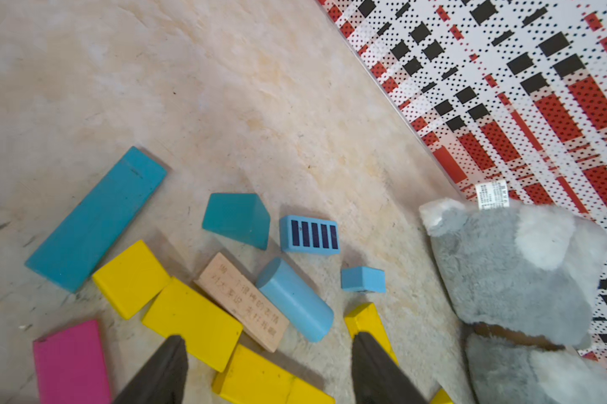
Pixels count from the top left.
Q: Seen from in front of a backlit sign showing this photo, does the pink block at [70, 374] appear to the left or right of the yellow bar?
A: left
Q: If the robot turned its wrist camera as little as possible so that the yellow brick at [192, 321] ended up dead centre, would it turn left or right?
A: left
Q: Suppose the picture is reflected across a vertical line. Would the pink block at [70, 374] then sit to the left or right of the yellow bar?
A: right
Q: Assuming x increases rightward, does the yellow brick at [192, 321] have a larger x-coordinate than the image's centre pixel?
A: no
